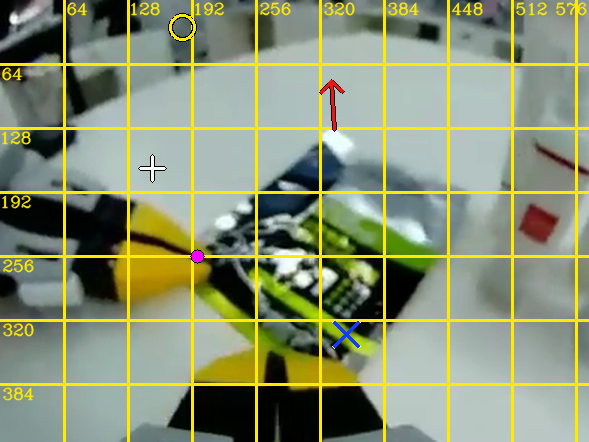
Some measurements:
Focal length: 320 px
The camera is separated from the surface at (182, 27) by 3.335 metres.
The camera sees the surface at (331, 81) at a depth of 0.430 metres.
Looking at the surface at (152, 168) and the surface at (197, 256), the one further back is the surface at (152, 168).
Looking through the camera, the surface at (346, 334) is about 0.140 metres away.
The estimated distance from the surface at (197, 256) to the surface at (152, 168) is 0.143 metres.
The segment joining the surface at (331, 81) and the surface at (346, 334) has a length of 0.388 metres.
